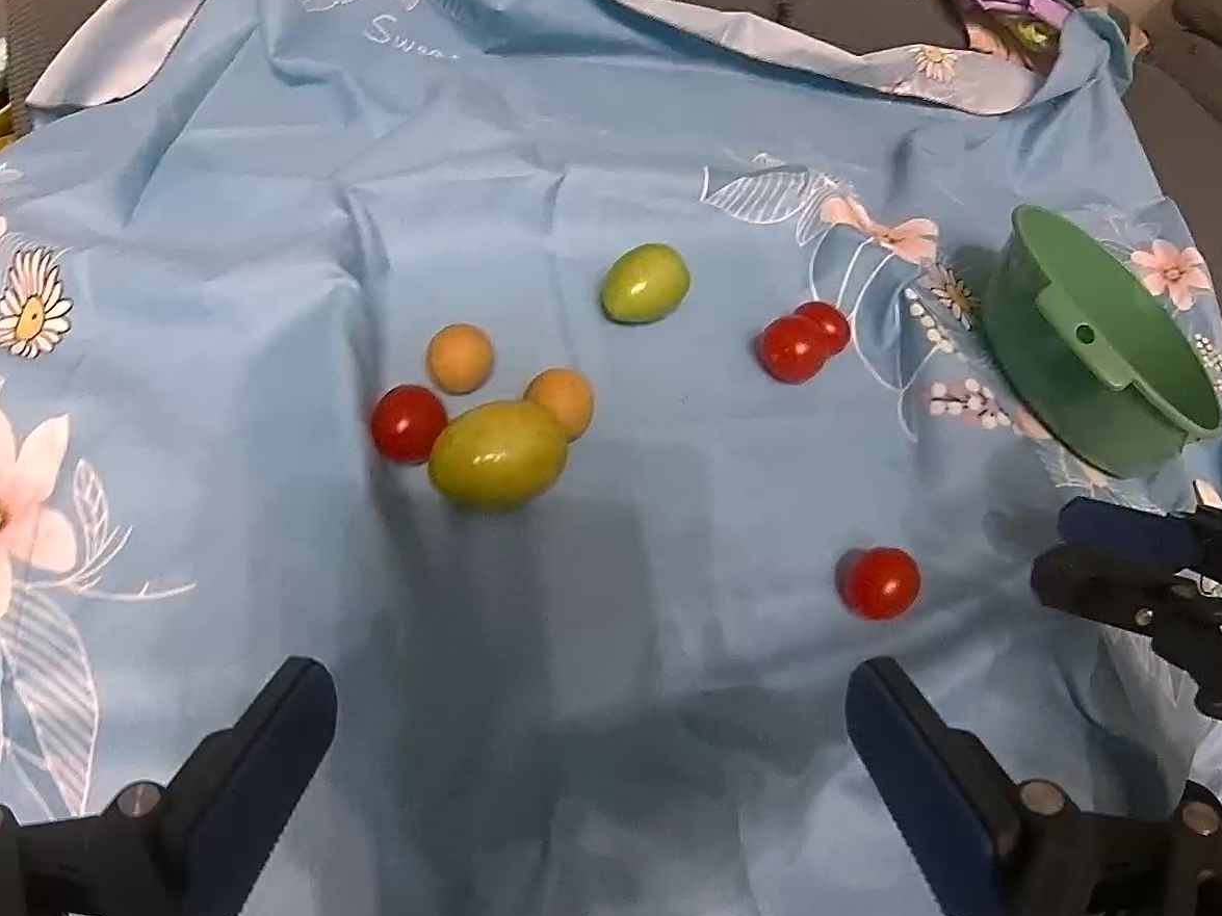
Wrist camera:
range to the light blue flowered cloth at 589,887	0.143 m
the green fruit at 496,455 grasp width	0.044 m
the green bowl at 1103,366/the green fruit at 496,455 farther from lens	The green bowl
